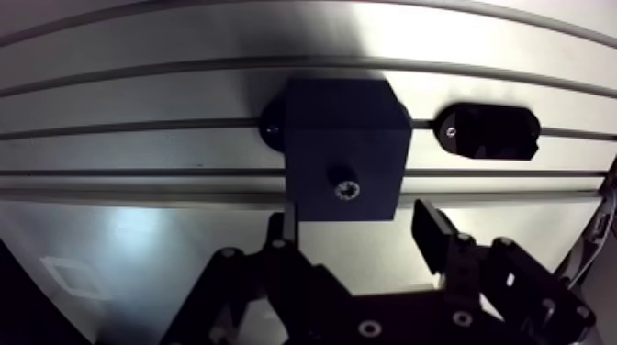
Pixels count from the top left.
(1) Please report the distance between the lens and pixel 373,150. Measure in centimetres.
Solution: ~20.4 centimetres
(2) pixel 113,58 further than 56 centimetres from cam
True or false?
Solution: False
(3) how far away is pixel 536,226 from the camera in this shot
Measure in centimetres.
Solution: ~33.0 centimetres
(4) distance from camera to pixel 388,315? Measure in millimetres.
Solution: ~92 millimetres
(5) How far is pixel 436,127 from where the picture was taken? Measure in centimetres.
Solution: ~26.5 centimetres
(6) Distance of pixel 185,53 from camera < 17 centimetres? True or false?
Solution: False
